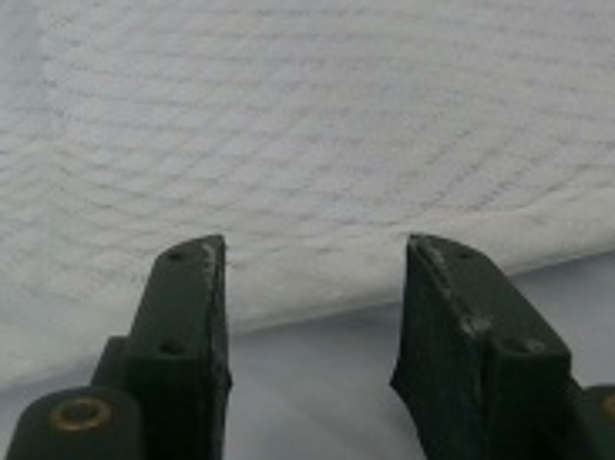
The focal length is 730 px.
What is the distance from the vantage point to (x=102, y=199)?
0.461ft

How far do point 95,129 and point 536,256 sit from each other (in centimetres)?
8.8

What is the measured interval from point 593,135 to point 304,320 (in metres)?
0.061

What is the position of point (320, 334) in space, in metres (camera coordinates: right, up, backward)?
(0.002, -0.018, -0.123)

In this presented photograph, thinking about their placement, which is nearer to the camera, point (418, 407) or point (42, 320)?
point (418, 407)

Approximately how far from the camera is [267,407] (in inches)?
4.66

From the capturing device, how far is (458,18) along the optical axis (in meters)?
0.148

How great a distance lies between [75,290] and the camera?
0.434 ft

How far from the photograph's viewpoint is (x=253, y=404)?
0.119 meters

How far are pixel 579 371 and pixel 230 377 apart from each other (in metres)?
0.055

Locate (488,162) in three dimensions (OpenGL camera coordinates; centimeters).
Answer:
(3.2, 1.2, -13.3)

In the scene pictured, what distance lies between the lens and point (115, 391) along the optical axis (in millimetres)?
73

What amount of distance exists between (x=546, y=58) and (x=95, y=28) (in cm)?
9.3

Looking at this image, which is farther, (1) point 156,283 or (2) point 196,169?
(2) point 196,169

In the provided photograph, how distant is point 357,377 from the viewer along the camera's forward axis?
0.390 ft

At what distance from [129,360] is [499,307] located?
0.039 meters

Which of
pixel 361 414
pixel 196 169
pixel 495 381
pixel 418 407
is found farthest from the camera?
pixel 196 169

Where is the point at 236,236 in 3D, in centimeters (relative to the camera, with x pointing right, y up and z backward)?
(-1.3, -0.1, -13.3)

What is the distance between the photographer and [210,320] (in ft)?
0.268

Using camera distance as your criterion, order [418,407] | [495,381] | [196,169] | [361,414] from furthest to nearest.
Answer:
[196,169]
[361,414]
[418,407]
[495,381]

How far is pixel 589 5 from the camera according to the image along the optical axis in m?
0.146

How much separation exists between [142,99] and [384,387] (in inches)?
3.02

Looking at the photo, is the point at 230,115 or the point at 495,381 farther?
the point at 230,115
